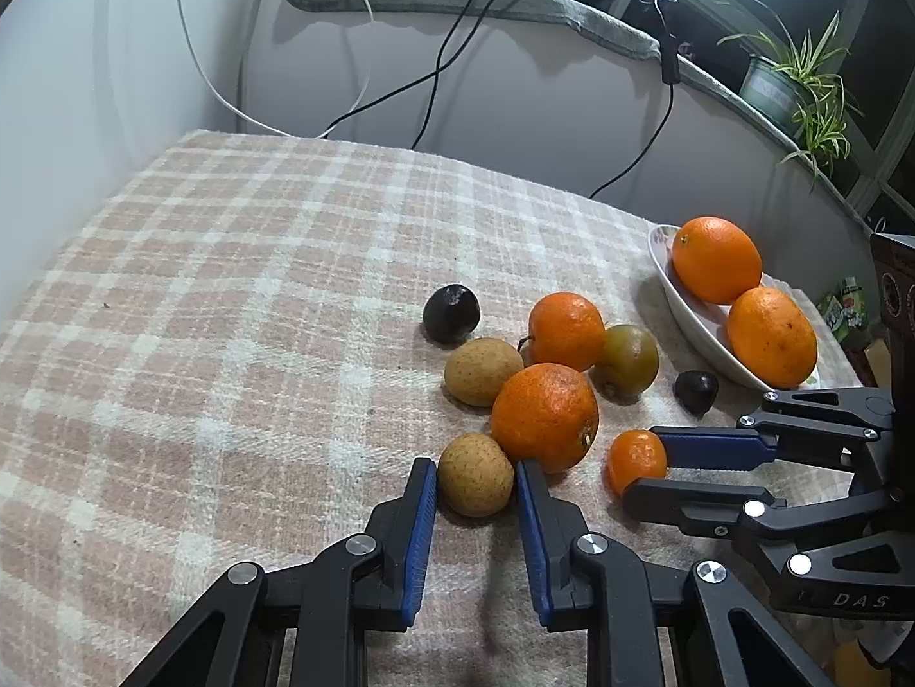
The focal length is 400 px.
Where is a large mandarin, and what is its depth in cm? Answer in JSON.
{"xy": [544, 416], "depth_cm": 11.9}
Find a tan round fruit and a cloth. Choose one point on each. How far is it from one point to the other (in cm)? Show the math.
Tan round fruit: at (475, 474), depth ~ 11.4 cm
Cloth: at (226, 326), depth ~ 13.9 cm
Gap in the image plane ~ 11.3 cm
Depth gap = 13.9 - 11.4 = 2.5 cm
Distance = sqrt(gap in the image plane**2 + depth gap**2) = sqrt(11.3**2 + 2.5**2) = 11.6 cm
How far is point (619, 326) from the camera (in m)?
0.180
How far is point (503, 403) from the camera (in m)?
0.127
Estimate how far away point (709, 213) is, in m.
0.522
